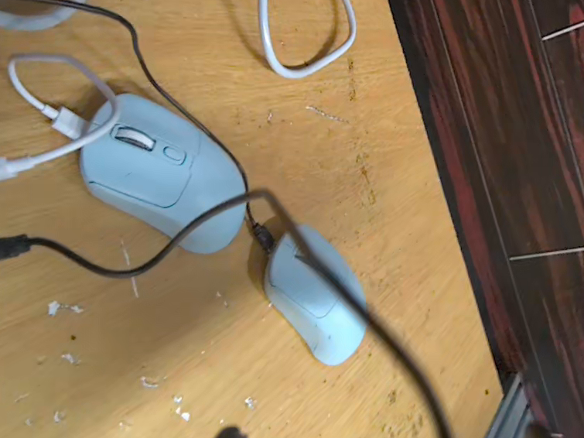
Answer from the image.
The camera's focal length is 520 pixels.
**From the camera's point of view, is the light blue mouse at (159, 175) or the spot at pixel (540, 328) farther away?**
The spot at pixel (540, 328)

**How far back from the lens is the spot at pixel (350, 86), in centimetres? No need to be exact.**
49 cm

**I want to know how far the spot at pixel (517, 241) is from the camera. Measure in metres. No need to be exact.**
0.60 m

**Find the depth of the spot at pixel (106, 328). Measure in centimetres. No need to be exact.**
30 cm

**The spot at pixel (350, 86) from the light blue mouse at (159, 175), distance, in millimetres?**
257 mm

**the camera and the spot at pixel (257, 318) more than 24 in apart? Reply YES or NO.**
NO

